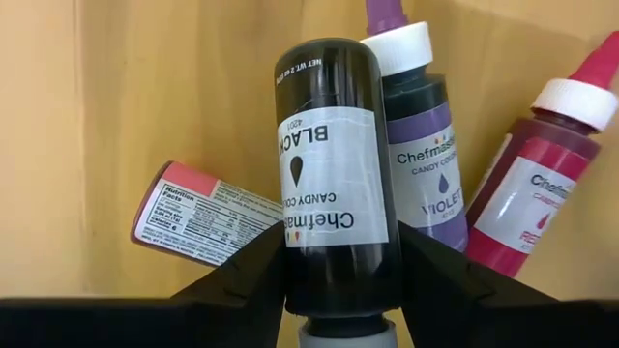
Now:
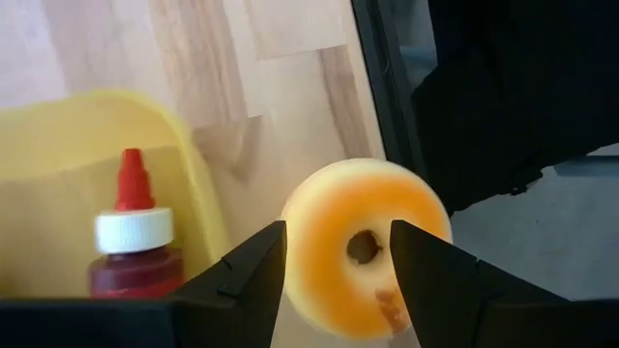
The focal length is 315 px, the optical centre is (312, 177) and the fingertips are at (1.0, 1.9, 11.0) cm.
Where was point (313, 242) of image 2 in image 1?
out of view
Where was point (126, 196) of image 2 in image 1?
[598, 73]
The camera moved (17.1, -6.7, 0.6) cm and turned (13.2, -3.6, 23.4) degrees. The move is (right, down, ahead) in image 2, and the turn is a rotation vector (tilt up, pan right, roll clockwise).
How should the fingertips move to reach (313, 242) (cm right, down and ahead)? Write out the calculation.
Same point in image 1: out of view, so can't triangulate
Estimated depth ≈ 12.8 cm
Right of the camera = (x - centre x) * depth / focal length = (313 - 312) * 12.8 / 315 = 0.0 cm
Down from the camera = (y - centre y) * depth / focal length = (242 - 177) * 12.8 / 315 = 2.6 cm
Offset = (right, down, depth) - fingertips = (0.0, 2.6, 12.8) - (1.0, 1.9, 11.0) = (-1.0, 0.7, 1.8) cm
Between the fingers? maybe
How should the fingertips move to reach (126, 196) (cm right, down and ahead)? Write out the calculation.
Same point in image 1: (598, 73)
Lens distortion: small
With the camera's turn undone = (598, 73) rotated by (-13.2, 3.6, -23.4) degrees = (558, 41)
Disparity in x = 558 - 126 = 432 px
Pixels from centre = 558 - 312 = 246 px
Depth = (focal length * move right - pixels from centre * move ahead) / disparity = (315 * 17.1 - 246 * 0.6) / 432 = (5386.5 - 147.6) / 432 = 5238.9 / 432 = 12.1 cm
Right of the camera = (x - centre x) * depth / focal length = (126 - 312) * 12.1 / 315 = -7.1 cm
Down from the camera = (y - centre y) * depth / focal length = (196 - 177) * 12.1 / 315 = 0.7 cm
Offset = (right, down, depth) - fingertips = (-7.1, 0.7, 12.1) - (1.0, 1.9, 11.0) = (-8.1, -1.2, 1.1) cm
Between the fingers? no
